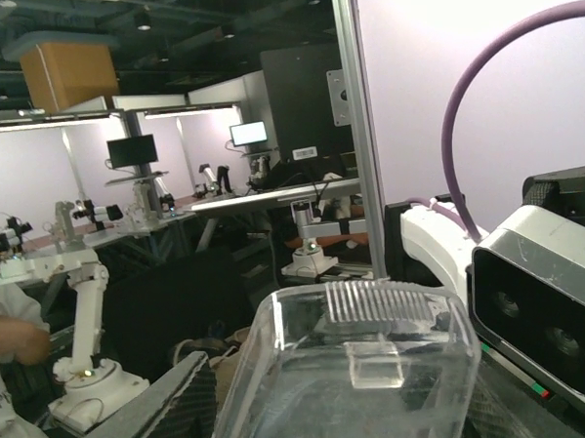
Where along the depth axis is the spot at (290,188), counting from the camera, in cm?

I'd estimate 92.2 cm.

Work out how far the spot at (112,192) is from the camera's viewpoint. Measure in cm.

390.6 cm.

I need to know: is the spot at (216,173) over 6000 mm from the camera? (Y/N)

N

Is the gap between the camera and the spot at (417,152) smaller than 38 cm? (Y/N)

N

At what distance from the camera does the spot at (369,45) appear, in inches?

Depth: 29.1 in.

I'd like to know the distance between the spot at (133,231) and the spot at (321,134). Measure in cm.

258.0 cm or so.

